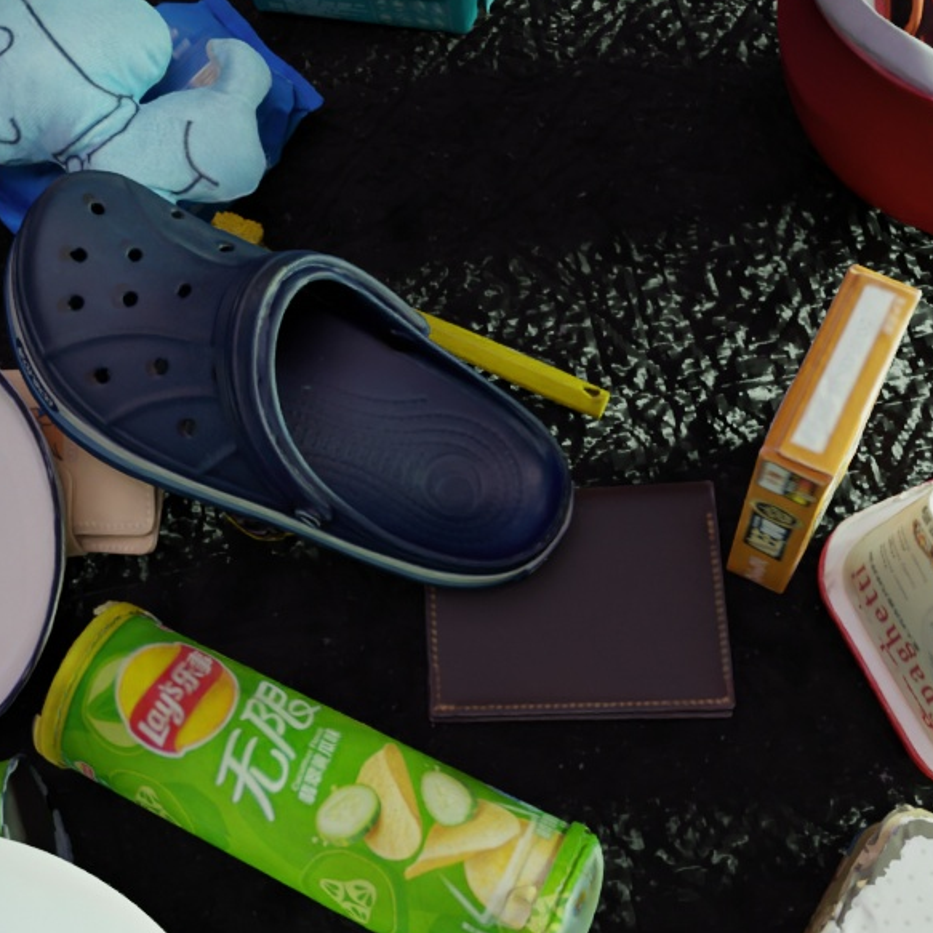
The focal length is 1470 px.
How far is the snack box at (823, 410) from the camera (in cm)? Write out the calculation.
Edge pixels: (893, 280), (743, 577)
Physical size ≈ 12.2 cm
Apparent size = √((893 - 743)² + (577 - 280)²) = 333 px
Depth = focal length × physical size / apparent size = 1470 × 12.2 / 333 = 53.9 cm
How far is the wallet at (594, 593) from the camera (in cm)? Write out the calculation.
Edge pixels: (426, 607), (726, 607)
Physical size ≈ 12.3 cm
Apparent size = 726 - 426 = 300 px
Depth = focal length × physical size / apparent size = 1470 × 12.3 / 300 = 60.3 cm
